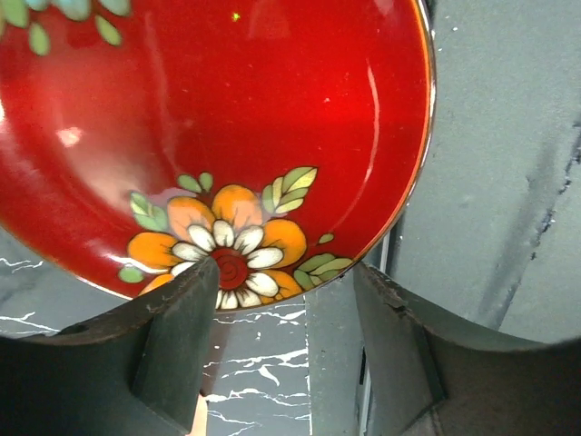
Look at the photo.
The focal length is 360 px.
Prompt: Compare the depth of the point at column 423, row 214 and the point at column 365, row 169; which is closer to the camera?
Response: the point at column 365, row 169

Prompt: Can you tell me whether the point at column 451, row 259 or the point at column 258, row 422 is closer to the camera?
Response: the point at column 451, row 259

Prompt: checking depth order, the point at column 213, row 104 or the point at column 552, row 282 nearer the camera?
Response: the point at column 213, row 104

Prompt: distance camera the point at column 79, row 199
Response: 135 mm

